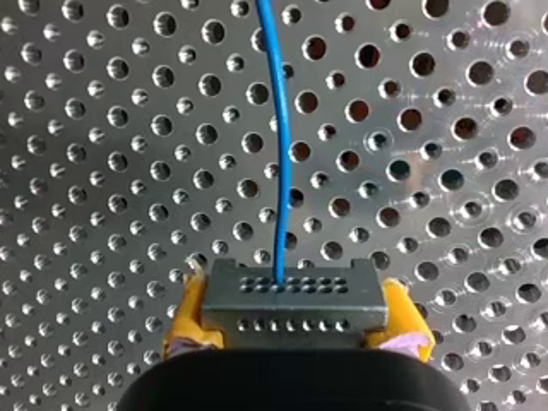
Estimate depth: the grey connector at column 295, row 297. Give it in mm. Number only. 114
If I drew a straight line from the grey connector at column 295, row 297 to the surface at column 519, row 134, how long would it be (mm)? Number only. 126
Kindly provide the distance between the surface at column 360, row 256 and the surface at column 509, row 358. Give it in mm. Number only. 77
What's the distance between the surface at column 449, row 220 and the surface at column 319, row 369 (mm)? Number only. 141
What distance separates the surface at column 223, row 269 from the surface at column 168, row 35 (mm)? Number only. 121
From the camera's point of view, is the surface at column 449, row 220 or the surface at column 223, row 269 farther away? surface at column 449, row 220
